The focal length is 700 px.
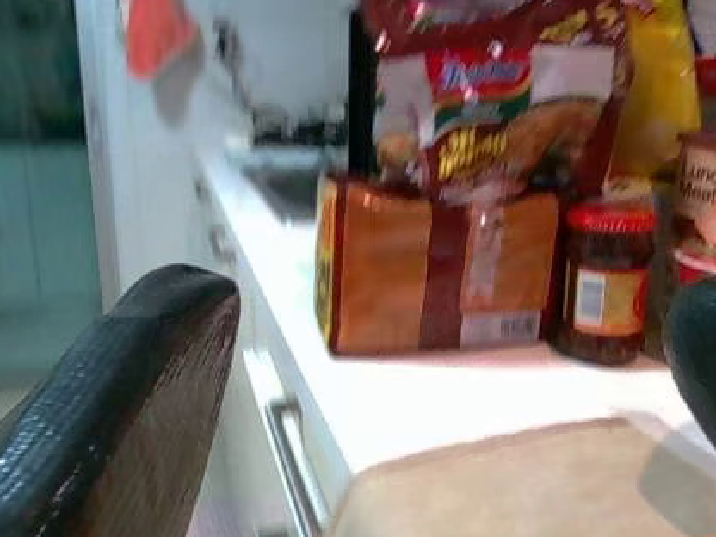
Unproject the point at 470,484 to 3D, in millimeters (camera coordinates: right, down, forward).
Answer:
(58, 110, 355)

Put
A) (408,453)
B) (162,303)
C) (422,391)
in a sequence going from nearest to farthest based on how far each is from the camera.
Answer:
1. (162,303)
2. (408,453)
3. (422,391)

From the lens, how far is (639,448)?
1.257ft

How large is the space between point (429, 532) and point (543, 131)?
28.2 cm

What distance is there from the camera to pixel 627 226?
0.466 metres

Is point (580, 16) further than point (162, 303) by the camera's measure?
Yes

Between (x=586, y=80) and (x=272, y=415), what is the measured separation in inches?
14.77

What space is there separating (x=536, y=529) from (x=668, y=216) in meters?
0.298

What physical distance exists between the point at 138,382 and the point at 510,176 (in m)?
0.447

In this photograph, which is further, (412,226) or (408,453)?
(412,226)

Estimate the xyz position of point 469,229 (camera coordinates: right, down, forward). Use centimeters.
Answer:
(7.9, -2.7, 48.6)

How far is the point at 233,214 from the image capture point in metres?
0.965

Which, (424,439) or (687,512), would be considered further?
(424,439)

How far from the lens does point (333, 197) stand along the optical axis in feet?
1.579

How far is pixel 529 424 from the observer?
16.30 inches

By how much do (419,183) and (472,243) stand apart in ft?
0.187

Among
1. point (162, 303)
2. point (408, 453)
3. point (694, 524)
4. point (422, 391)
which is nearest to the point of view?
point (162, 303)

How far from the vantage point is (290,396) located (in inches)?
22.80

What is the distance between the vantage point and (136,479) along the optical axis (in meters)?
0.067

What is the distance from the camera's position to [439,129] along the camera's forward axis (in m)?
0.476

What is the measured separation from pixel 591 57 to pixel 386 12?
0.475ft

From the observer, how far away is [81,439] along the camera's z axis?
0.203 ft

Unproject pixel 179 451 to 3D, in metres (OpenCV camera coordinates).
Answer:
(-0.019, 0.020, 0.079)
